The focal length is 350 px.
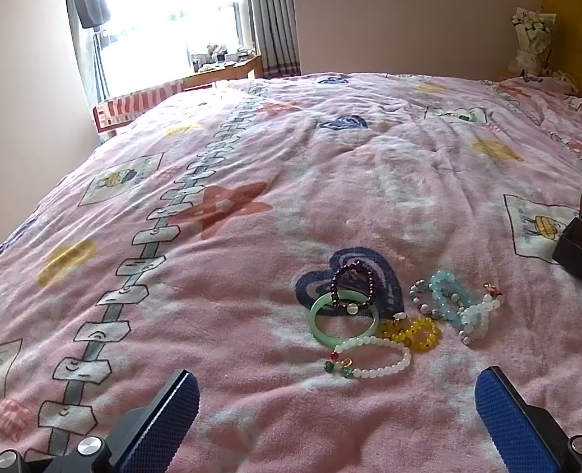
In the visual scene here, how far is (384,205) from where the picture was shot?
0.504 meters

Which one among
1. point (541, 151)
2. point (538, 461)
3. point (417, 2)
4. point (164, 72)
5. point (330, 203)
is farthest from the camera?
point (164, 72)

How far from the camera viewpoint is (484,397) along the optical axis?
0.092 meters

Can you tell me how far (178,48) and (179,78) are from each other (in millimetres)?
820

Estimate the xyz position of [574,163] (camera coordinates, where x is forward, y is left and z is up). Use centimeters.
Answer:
(60.6, -66.1, 20.5)

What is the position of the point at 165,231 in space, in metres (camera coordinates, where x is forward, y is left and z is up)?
(0.520, 0.198, 0.011)

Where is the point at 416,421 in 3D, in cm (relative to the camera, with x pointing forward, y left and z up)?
(24.8, -10.4, -15.6)

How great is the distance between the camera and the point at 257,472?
231 millimetres

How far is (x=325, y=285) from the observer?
1.307ft

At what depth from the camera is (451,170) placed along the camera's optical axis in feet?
1.933

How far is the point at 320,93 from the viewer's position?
1.117 metres

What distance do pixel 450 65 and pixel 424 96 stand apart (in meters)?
0.974

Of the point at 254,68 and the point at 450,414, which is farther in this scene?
the point at 254,68

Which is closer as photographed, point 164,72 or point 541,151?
point 541,151

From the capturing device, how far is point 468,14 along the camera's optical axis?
149.4cm

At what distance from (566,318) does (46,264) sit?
2.567 ft

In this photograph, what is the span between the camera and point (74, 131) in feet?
5.727

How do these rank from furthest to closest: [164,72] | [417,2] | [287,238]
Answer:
1. [164,72]
2. [417,2]
3. [287,238]

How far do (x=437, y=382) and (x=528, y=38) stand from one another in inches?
77.99

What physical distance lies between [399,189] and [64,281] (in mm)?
561

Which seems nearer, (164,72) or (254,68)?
(254,68)

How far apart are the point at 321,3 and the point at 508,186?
1.716 metres

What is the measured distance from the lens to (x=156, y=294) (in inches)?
16.38
